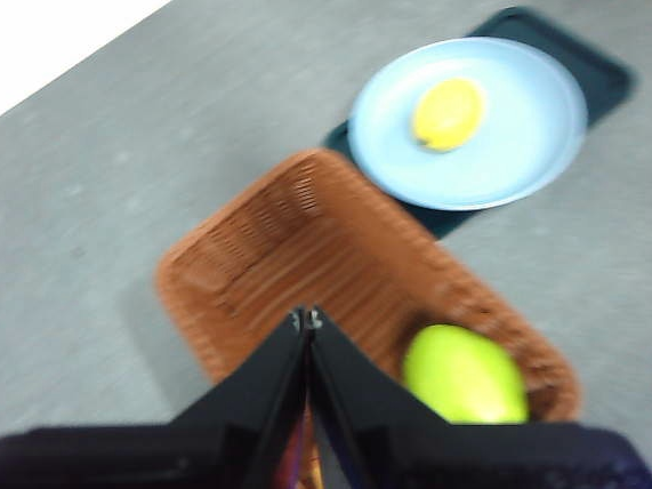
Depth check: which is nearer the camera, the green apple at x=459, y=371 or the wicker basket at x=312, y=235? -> The green apple.
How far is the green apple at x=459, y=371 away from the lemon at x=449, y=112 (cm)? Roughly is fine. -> About 23 centimeters.
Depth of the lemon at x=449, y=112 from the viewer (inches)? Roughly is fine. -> About 18 inches.
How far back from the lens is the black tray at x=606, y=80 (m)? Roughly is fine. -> About 0.49 meters.
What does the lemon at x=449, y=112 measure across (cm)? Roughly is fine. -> About 7 centimeters.
